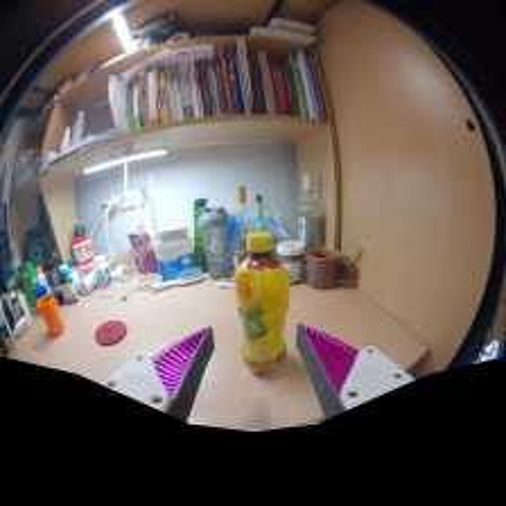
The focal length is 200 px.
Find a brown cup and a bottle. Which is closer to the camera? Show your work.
Brown cup: at (328, 269), depth ≈ 50.0 cm
Bottle: at (260, 283), depth ≈ 21.3 cm
Depths: 21.3 < 50.0
Answer: bottle
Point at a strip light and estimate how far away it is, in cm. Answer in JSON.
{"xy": [156, 152], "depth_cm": 48.3}
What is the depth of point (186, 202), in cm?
79.3
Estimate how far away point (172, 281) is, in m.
0.584
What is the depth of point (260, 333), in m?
0.231
